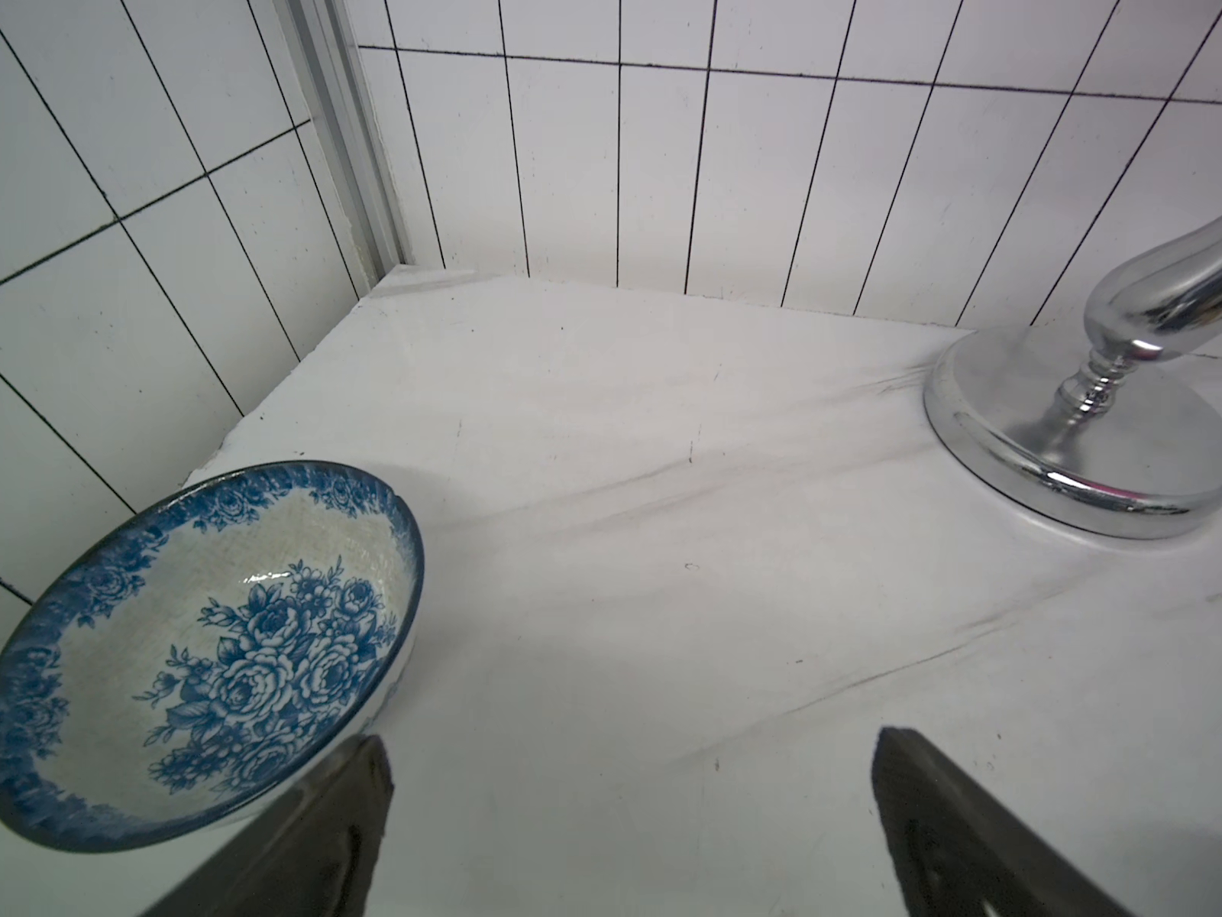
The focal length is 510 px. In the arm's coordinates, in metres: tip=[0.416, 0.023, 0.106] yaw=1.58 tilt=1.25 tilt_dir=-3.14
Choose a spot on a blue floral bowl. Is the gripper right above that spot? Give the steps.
Blue floral bowl: pixel (199, 659)
Spot straight below the gripper: (603, 853)
Gap right in the picture ≈ -0.151 m
Gap up in the picture ≈ 0.053 m
Picture right, in the arm's axes = (cos(yaw), sin(yaw)) = (cos(1.58), sin(1.58)) = (-0.009, 1.000)
Picture up, in the arm's axes = (-sin(yaw), cos(yaw)) = (-1.000, -0.009)
Move = gap right * picture right + gap up * picture up = -0.151 * (-0.009, 1.000) + 0.053 * (-1.000, -0.009) = (-0.052, -0.151) m
Goal = tip + move = (0.416, 0.023) + (-0.052, -0.151) = (0.364, -0.128) m
Length of the move = sqrt((-0.052)^2 + (-0.151)^2) = 0.160 m
Lined up (within 0.02 m)? 0.160 >= 0.02, so no
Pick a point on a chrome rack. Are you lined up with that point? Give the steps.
Chrome rack: pixel (1081, 445)
Spot straight below the gripper: (603, 853)
Gap right in the picture ≈ 0.236 m
Gap up in the picture ≈ 0.153 m
Picture right, in the arm's axes = (cos(yaw), sin(yaw)) = (cos(1.58), sin(1.58)) = (-0.009, 1.000)
Picture up, in the arm's axes = (-sin(yaw), cos(yaw)) = (-1.000, -0.009)
Move = gap right * picture right + gap up * picture up = 0.236 * (-0.009, 1.000) + 0.153 * (-1.000, -0.009) = (-0.155, 0.235) m
Goal = tip + move = (0.416, 0.023) + (-0.155, 0.235) = (0.261, 0.258) m
Length of the move = sqrt((-0.155)^2 + 0.235^2) = 0.282 m
Lined up (within 0.02 m)? 0.282 >= 0.02, so no
